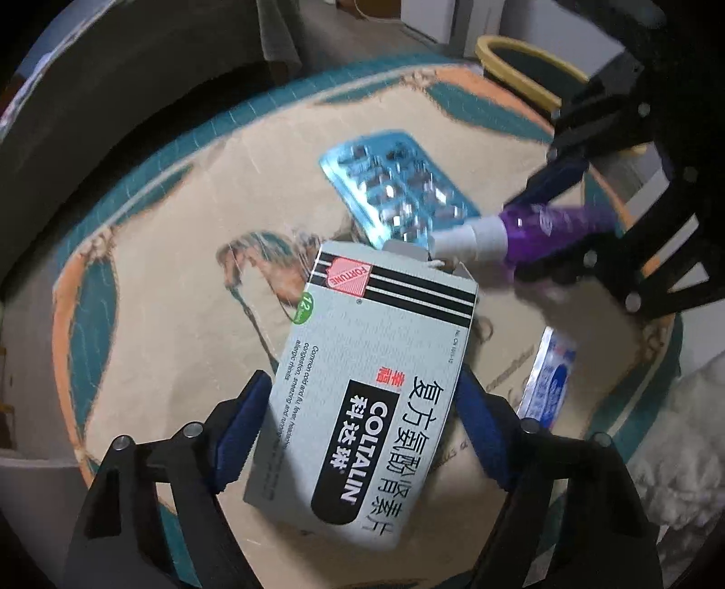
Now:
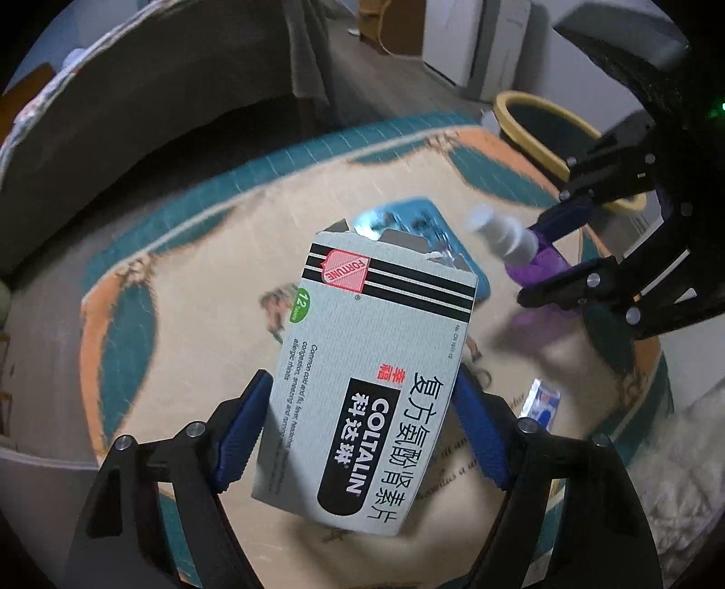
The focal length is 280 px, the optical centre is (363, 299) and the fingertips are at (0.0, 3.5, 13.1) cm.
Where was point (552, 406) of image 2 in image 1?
[568, 360]
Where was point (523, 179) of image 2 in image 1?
[511, 113]
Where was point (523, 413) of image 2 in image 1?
[534, 373]
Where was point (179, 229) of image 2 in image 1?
[138, 196]
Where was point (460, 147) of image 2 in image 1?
[439, 83]
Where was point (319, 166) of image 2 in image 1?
[282, 111]
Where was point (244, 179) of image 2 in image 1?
[203, 134]
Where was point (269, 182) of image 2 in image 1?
[228, 133]
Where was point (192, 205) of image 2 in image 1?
[151, 169]
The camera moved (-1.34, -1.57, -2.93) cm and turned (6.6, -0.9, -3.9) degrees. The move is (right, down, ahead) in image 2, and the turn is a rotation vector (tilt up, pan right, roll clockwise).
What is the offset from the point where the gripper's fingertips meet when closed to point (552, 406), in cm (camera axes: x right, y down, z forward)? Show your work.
In image 1: (568, 360)
Lens distortion: too large to triangulate
Estimated depth ~ 14.0 cm
Right of the camera ~ 12.2 cm
Down from the camera ~ 6.9 cm
From the fingertips = (right, down, depth) - fingertips = (12.2, 6.9, 14.0) - (0.0, 3.5, 13.1) = (12.2, 3.4, 0.9) cm
Between the fingers? no
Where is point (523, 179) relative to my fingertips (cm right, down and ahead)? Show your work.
In image 1: (511, 113)
Lens distortion: too large to triangulate
Estimated depth ~ 23.2 cm
Right of the camera ~ 16.3 cm
Down from the camera ~ -12.2 cm
From the fingertips = (right, down, depth) - fingertips = (16.3, -12.2, 23.2) - (0.0, 3.5, 13.1) = (16.3, -15.7, 10.1) cm
Between the fingers? no
